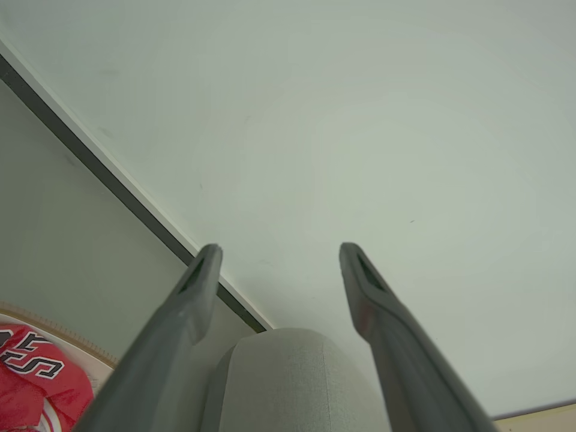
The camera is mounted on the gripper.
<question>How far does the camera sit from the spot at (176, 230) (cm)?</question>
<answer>Maybe 74.6 cm.</answer>
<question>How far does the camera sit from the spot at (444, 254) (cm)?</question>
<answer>Maybe 81.5 cm.</answer>
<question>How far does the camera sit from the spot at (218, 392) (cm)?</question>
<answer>Maybe 62.0 cm.</answer>
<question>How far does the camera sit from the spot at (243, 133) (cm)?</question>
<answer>Maybe 61.6 cm.</answer>
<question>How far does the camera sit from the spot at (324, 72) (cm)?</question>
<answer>Maybe 55.8 cm.</answer>
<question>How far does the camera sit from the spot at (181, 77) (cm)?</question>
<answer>Maybe 55.4 cm.</answer>
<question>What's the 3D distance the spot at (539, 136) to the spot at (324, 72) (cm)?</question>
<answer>Around 47.6 cm, point to point.</answer>
